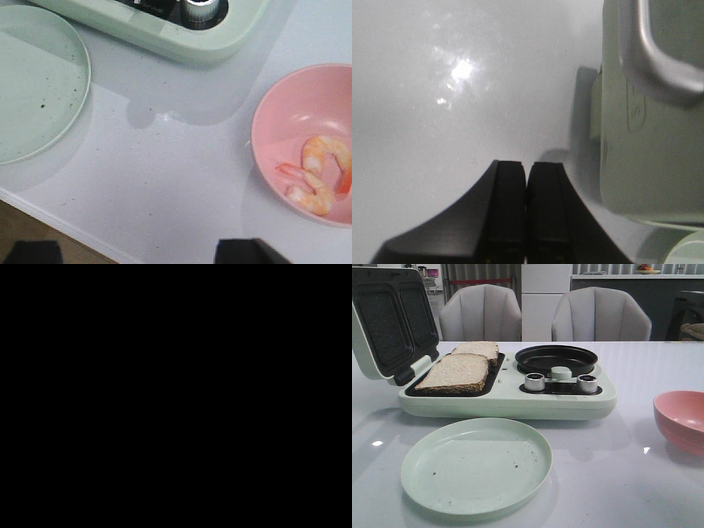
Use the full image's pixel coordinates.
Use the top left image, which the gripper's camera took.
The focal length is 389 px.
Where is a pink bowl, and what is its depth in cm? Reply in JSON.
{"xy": [322, 103], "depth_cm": 33.8}
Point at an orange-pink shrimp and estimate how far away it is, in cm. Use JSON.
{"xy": [312, 198], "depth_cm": 31.7}
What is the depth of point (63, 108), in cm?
39.0
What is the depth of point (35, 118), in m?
0.388
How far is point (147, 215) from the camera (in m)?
0.349
